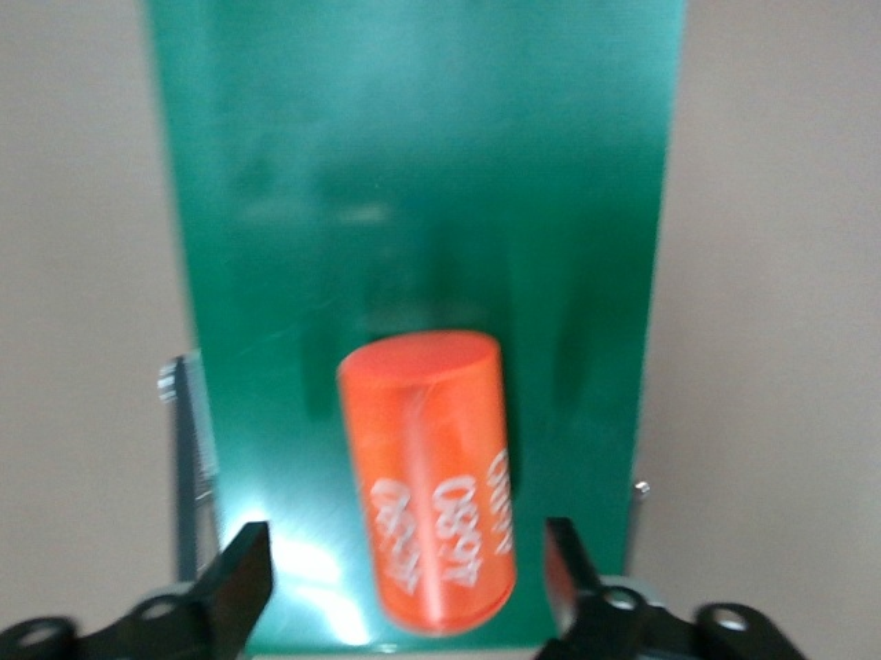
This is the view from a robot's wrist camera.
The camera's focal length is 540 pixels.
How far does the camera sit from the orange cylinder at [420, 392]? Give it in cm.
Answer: Estimated at 14.1 centimeters.
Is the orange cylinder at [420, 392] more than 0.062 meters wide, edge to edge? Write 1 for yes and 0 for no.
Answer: 0
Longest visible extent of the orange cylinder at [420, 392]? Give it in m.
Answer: Estimated 0.092 meters.
